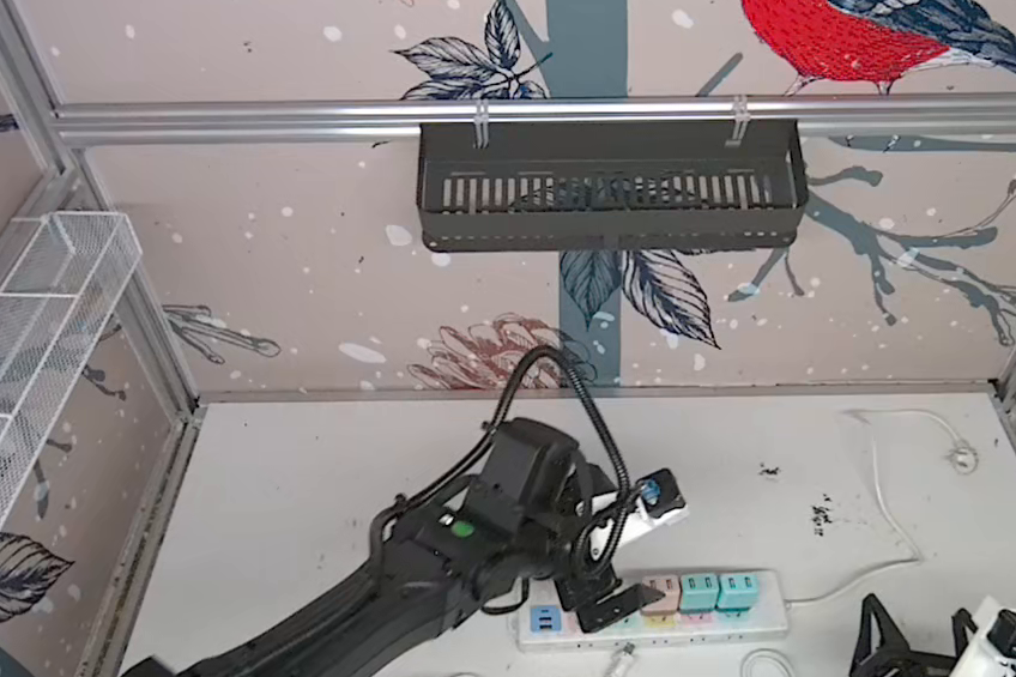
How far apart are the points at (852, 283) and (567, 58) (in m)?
0.48
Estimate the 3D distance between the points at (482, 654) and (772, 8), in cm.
74.9
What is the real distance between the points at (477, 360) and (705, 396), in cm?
33.3
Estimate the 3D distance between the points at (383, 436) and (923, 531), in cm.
71.5
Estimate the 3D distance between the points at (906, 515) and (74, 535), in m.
1.01
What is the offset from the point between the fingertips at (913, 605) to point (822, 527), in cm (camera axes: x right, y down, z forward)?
-0.4, -5.5, 26.4
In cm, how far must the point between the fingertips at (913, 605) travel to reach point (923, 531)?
29.3
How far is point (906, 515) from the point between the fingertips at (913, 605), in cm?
30.2
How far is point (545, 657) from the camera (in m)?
0.97
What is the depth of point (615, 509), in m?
0.70
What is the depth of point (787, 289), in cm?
116.4
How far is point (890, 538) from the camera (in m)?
1.08
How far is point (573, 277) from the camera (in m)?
1.14
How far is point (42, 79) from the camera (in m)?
0.91
